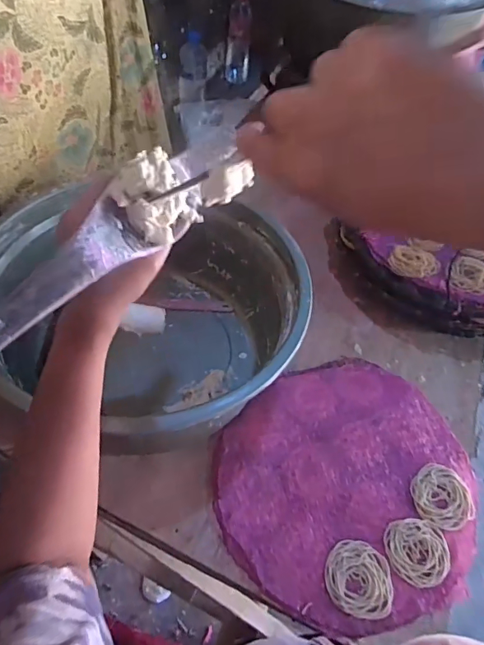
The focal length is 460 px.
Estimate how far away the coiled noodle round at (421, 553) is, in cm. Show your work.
Edge pixels: (417, 518), (417, 588)
Physical size ≈ 8.4 cm
Size in the image = 588 - 518 = 70 px
Depth = focal length · physical size / size in the image = 460 · 8.4 / 70 = 55.2 cm
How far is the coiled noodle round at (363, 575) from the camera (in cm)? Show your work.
Edge pixels: (358, 540), (358, 619)
Physical size ≈ 9.1 cm
Size in the image = 619 - 540 = 79 px
Depth = focal length · physical size / size in the image = 460 · 9.1 / 79 = 53.0 cm
